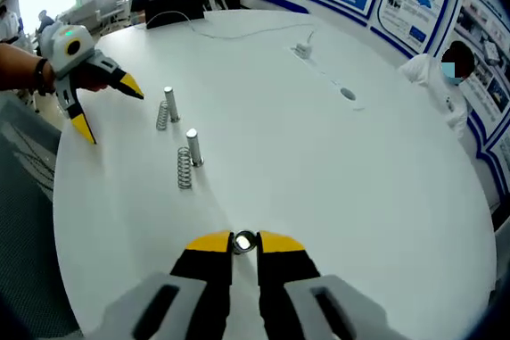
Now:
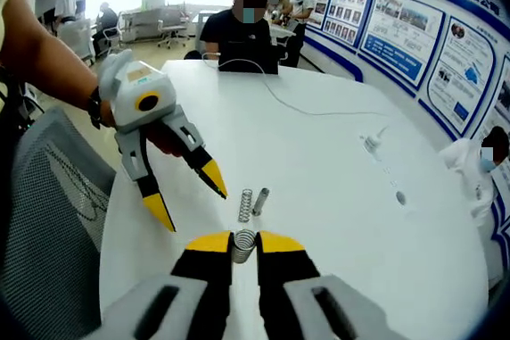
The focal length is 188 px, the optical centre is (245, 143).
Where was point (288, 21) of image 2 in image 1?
out of view
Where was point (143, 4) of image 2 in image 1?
[78, 1]
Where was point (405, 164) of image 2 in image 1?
[350, 69]
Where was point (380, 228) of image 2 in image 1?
[324, 121]
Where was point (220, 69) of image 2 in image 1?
[148, 27]
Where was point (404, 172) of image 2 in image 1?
[349, 75]
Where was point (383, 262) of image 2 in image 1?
[338, 155]
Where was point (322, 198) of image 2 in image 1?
[246, 98]
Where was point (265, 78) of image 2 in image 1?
[190, 23]
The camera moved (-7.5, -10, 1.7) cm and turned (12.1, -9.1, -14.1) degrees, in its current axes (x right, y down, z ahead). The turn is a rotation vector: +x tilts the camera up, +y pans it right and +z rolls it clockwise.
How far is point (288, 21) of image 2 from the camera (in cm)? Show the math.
In image 1: out of view, so can't triangulate
Estimated depth ≈ 205.4 cm
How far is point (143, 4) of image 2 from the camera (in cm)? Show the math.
In image 1: (78, 1)
Lens distortion: too large to triangulate
Estimated depth ≈ 291.1 cm
